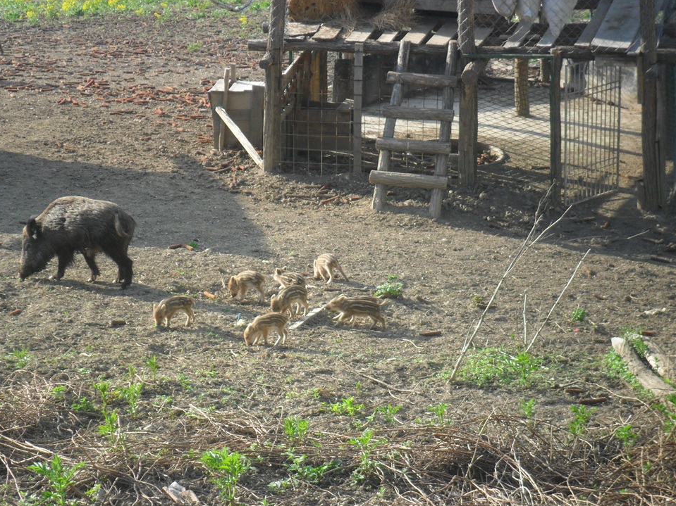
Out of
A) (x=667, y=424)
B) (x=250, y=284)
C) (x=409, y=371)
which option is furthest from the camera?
(x=250, y=284)

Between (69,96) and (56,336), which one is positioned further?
(69,96)

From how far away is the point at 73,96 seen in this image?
33202 mm

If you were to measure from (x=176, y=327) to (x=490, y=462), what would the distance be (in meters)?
5.52

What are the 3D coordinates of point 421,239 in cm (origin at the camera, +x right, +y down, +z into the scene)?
(107, -17, 2122)

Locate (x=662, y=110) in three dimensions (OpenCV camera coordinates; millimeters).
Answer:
(4470, -1963, 22943)

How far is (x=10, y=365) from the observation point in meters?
13.0

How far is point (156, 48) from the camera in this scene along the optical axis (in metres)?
42.8

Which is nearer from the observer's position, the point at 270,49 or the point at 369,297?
the point at 369,297

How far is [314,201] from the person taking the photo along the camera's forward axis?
24125 millimetres

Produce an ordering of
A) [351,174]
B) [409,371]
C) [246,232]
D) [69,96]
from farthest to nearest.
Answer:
1. [69,96]
2. [351,174]
3. [246,232]
4. [409,371]

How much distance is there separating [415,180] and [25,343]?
372 inches

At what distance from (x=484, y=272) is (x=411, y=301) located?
2.09 m

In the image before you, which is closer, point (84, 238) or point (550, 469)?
point (550, 469)

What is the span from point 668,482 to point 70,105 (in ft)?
78.0

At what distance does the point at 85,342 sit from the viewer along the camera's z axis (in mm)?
14232

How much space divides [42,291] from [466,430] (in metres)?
7.36

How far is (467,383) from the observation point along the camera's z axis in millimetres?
12917

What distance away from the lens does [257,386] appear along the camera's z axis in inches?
501

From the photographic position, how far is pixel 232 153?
2746 cm

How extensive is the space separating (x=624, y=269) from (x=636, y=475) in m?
9.97

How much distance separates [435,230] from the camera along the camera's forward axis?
22.0 meters

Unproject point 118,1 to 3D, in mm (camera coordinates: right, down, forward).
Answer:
(-7045, -8087, 53422)
